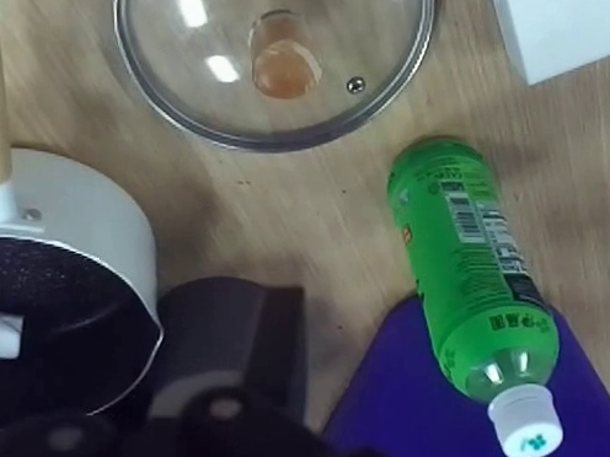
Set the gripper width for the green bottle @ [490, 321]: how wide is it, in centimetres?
I'd say 5.9 cm.
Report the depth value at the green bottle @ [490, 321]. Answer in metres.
Approximately 0.451 m.
